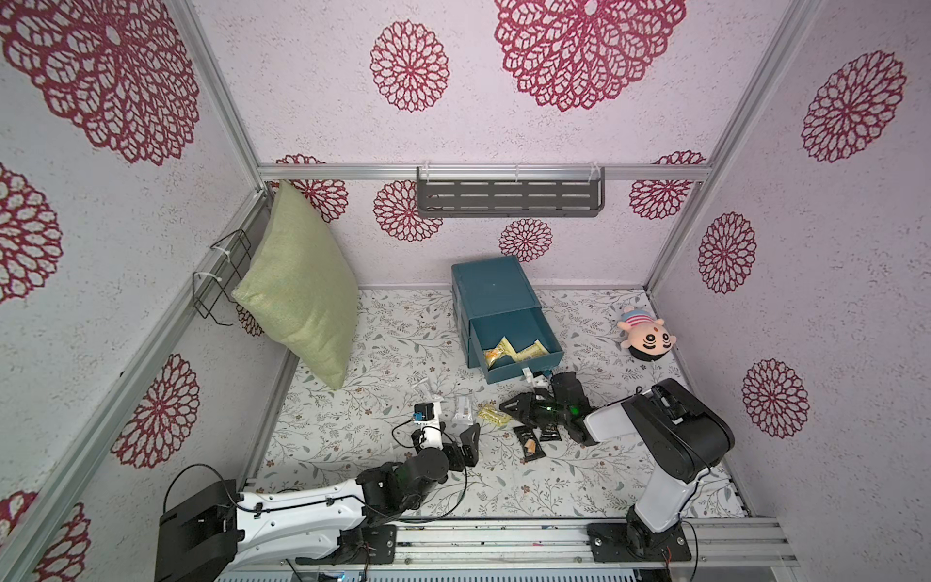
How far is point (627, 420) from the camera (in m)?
0.556
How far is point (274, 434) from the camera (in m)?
0.921
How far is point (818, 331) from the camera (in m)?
0.697
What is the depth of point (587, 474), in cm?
85.3
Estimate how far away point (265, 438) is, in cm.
92.9
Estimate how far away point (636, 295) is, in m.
1.235
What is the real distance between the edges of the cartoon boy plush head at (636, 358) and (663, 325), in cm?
11.9
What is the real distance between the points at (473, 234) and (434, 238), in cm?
12.5
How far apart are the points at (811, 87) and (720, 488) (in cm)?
85.6
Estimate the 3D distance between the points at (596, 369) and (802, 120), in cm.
69.4
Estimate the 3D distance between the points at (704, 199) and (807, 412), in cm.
58.5
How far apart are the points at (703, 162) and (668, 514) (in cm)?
88.1
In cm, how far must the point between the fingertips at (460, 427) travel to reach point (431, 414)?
12.5
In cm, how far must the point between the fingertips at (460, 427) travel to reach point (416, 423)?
13.8
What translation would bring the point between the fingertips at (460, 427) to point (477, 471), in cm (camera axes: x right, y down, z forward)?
4.0, 12.1, 5.9
